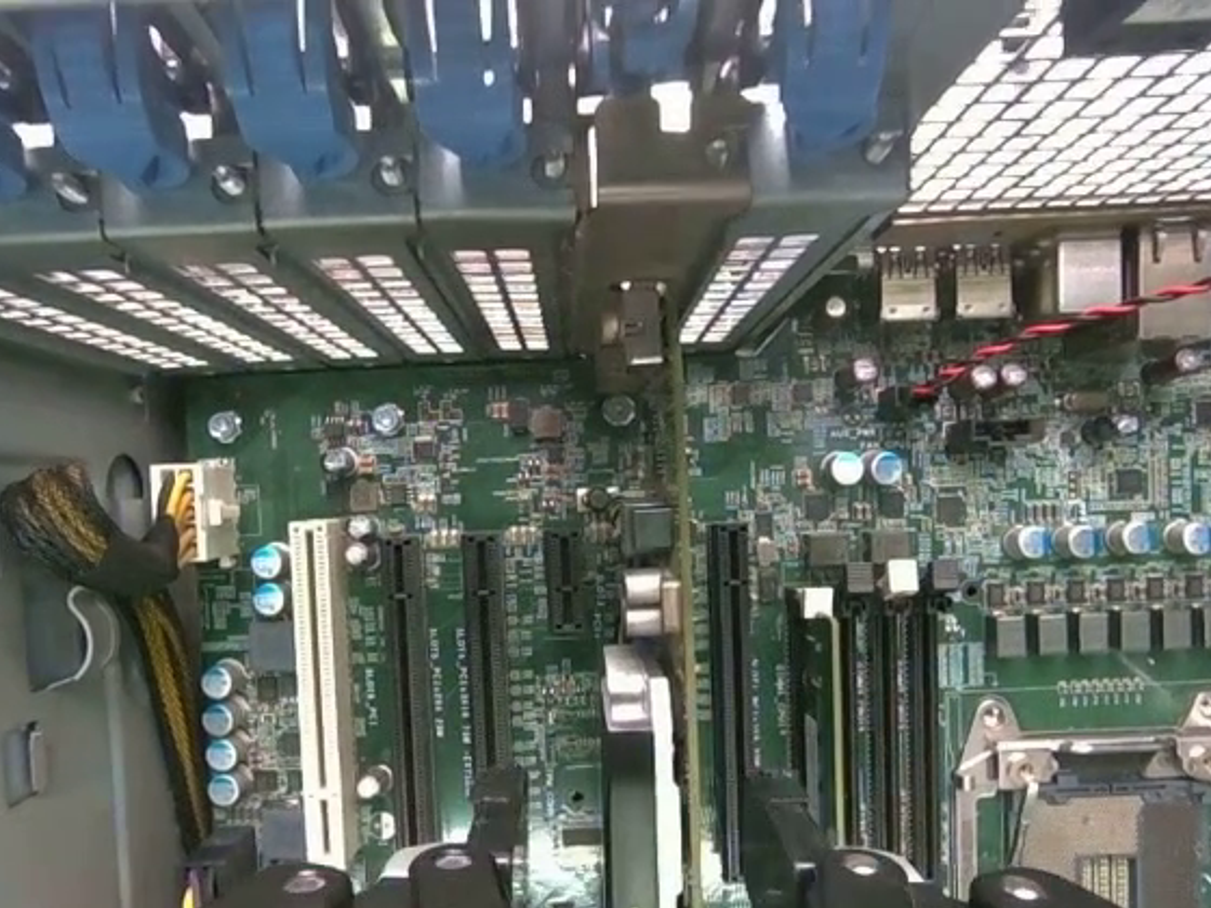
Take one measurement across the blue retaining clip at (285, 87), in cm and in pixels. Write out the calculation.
Physical size: about 1.2 cm
Edges: (233, 102), (339, 73)
Size in the image = sqrt((339 - 233)^2 + (102 - 73)^2) = 110 px
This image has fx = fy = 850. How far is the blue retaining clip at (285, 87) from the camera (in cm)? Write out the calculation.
Distance = focal length * physical size / size in the image = 850 * 1.2 / 110 = 9.3 cm
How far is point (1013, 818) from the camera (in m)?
0.217
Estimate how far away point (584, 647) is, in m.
0.218
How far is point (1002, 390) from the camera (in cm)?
20.7
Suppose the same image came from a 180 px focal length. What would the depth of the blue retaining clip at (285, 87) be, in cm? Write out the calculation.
Distance = focal length * physical size / size in the image = 180 * 1.2 / 110 = 2.0 cm
